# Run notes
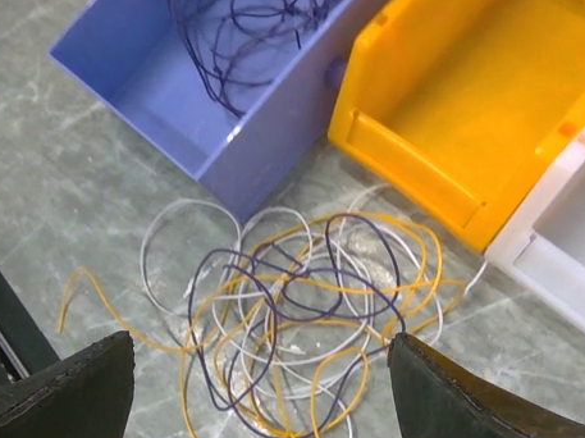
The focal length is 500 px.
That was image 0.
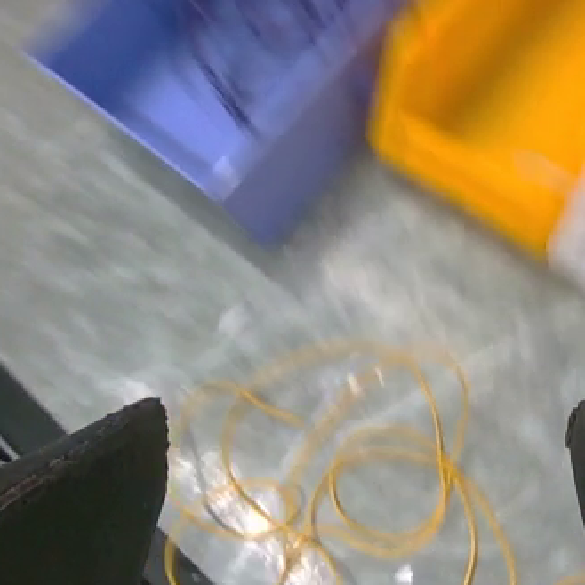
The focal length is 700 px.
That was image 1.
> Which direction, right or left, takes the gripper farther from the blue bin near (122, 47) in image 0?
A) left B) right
B) right
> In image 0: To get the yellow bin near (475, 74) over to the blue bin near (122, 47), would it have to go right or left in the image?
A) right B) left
B) left
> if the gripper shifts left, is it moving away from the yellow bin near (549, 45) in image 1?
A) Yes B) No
A) Yes
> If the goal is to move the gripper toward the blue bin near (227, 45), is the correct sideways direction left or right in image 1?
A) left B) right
A) left
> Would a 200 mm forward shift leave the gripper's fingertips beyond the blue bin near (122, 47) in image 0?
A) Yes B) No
B) No
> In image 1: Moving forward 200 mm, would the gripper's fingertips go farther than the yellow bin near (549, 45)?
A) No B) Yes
A) No
